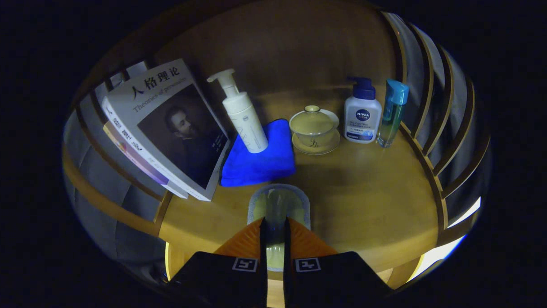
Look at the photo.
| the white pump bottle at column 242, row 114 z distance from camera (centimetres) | 23 |
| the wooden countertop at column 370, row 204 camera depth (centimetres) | 16 |
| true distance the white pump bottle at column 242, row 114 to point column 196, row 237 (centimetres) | 26 |
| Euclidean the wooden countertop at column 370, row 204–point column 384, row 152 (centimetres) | 12 |
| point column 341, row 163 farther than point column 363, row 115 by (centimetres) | 4 |
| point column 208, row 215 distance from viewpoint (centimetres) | 22 |
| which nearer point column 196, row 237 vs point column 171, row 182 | point column 196, row 237 |
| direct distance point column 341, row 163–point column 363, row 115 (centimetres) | 10 |
